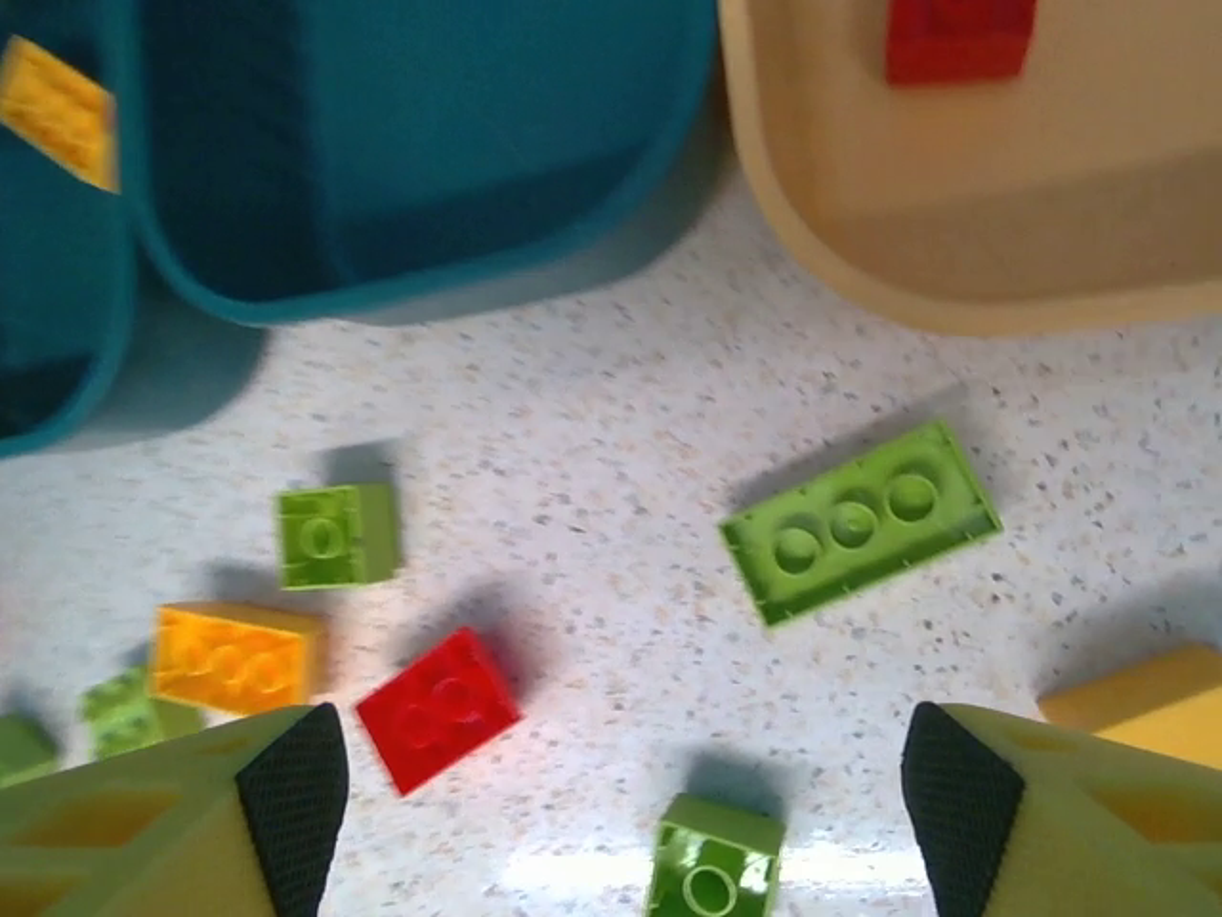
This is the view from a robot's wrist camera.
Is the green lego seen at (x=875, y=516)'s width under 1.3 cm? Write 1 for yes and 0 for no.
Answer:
0
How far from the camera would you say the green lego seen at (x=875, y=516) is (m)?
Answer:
0.189 m
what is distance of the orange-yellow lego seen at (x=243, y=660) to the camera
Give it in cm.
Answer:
24.7 cm
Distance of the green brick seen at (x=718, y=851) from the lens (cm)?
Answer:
19.2 cm
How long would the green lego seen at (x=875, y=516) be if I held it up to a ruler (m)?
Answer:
0.063 m
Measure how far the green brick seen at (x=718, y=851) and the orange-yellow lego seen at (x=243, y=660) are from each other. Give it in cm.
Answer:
16.4 cm
